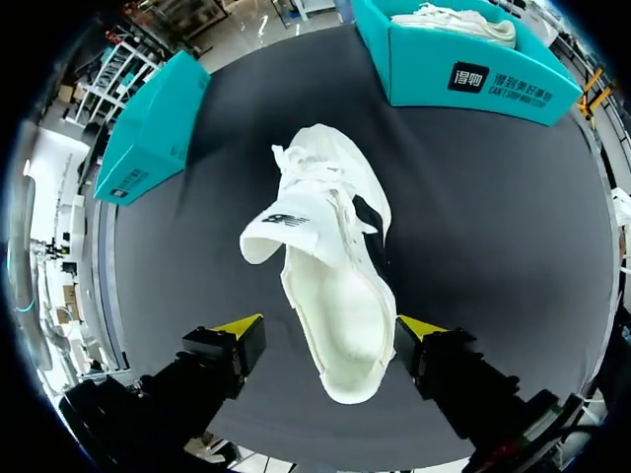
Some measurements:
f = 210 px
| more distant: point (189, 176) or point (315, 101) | point (189, 176) |
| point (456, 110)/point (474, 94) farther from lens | point (456, 110) |
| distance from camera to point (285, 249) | 266mm |
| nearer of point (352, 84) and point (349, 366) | point (349, 366) |
